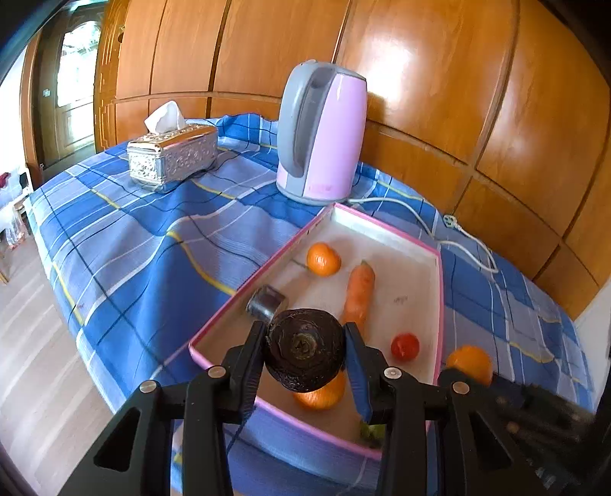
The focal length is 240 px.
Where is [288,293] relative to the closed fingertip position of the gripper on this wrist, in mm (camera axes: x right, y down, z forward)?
(-15, -7, 108)

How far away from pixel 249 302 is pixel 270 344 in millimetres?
97

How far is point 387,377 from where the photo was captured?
75 mm

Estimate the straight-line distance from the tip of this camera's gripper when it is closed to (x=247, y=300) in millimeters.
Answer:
88

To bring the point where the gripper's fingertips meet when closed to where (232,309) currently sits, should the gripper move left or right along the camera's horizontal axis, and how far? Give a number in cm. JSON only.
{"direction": "left", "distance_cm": 5.9}

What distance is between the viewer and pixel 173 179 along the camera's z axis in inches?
14.10

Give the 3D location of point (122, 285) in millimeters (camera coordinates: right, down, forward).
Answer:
(-195, 21, 199)

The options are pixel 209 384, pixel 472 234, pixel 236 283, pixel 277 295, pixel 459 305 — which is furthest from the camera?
pixel 472 234

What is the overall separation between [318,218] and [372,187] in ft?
0.901

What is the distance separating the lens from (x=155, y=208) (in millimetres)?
318

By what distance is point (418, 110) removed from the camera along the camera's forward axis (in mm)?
393

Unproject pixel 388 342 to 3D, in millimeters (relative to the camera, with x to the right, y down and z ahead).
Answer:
(85, 76, 216)

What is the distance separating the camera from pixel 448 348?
225 millimetres

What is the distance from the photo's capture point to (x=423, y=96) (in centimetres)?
36.7

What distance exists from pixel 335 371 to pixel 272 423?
0.084 meters

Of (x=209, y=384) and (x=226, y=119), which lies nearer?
(x=209, y=384)

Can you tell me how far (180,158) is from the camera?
1.141ft

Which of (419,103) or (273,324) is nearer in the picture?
(273,324)

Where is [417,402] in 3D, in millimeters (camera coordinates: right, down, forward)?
(37, 45, 61)

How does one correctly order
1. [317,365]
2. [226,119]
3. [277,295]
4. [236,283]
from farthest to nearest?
[226,119] → [236,283] → [277,295] → [317,365]

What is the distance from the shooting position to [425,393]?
0.070m

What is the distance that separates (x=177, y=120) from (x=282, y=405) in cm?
47.6

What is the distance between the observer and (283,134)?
276 millimetres

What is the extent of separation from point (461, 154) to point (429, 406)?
0.560 m

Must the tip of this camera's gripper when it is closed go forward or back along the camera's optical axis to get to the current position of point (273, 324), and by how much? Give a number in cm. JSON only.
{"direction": "back", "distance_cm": 2.1}

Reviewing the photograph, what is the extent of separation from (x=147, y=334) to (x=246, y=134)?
1.992ft

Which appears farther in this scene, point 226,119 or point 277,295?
point 226,119
